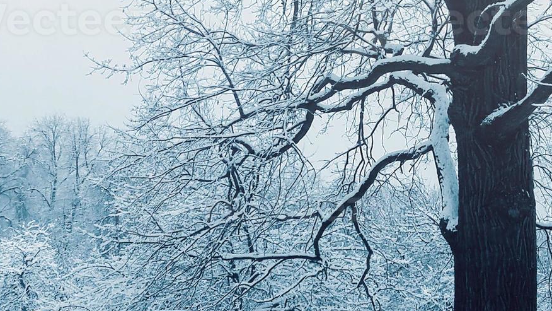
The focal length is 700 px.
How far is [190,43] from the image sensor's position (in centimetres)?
888

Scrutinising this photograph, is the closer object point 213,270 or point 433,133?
point 433,133

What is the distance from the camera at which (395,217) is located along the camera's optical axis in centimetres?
1296

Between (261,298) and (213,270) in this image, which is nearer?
(213,270)

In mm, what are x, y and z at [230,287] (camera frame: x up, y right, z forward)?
(-1746, -575, 9393)

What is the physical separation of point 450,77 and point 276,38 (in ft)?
7.01

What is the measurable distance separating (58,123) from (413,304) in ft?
92.0

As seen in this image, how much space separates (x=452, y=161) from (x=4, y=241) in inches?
1009

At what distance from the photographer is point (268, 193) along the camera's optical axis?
1226 cm

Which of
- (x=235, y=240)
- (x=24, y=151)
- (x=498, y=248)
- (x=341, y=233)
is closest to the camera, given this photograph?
(x=498, y=248)

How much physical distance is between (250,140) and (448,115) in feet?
8.89

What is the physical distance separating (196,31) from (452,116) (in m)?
3.31

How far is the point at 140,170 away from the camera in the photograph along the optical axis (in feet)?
31.6

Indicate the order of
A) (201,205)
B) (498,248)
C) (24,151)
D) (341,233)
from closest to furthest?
(498,248) → (201,205) → (341,233) → (24,151)

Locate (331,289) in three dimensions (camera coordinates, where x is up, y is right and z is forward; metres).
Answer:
(-3.37, 1.42, 17.54)

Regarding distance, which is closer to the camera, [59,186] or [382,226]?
[382,226]

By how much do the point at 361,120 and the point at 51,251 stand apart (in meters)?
23.2

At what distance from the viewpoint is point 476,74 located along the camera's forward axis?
798 centimetres

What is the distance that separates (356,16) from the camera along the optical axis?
8877 millimetres

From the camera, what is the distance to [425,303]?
87.5 ft

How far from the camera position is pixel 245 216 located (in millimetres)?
8769

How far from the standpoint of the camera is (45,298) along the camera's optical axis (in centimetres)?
2758

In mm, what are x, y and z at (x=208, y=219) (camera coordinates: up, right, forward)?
(-843, -860, 9366)
